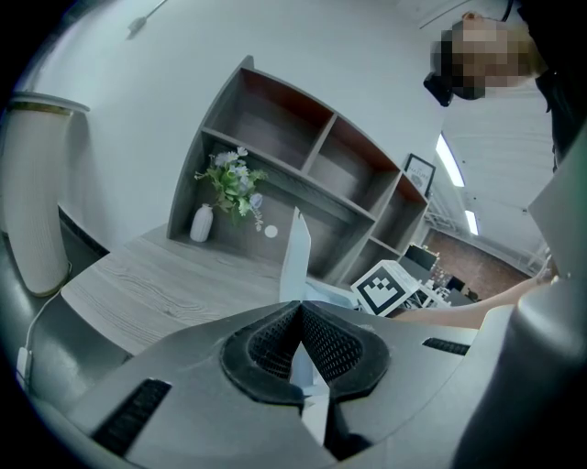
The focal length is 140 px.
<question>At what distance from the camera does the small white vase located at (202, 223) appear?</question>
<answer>399 mm</answer>
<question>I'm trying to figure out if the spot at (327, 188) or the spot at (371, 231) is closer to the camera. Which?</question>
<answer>the spot at (327, 188)</answer>
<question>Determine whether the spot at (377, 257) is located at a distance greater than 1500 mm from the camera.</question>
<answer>no</answer>
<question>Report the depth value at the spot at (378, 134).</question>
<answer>474 mm</answer>
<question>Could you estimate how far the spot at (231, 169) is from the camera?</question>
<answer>309 mm</answer>
